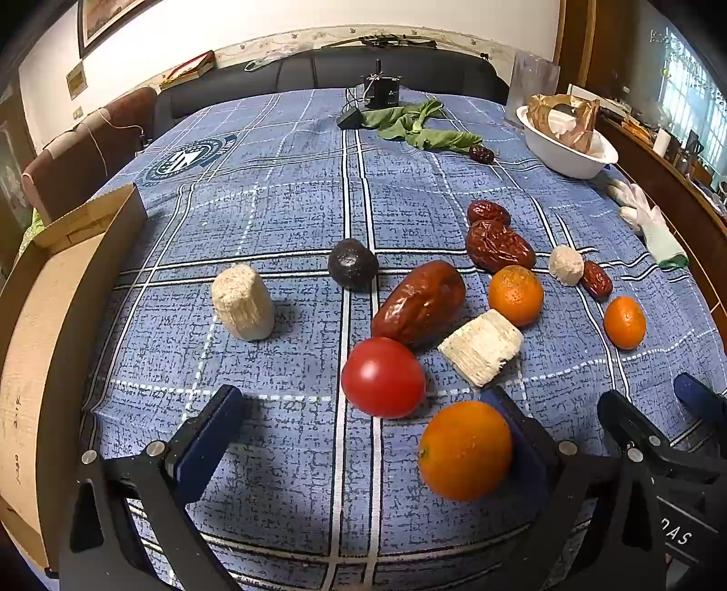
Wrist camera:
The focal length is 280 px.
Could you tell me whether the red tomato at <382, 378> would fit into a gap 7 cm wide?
yep

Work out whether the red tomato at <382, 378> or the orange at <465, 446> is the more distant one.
the red tomato

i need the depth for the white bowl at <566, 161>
22.3 cm

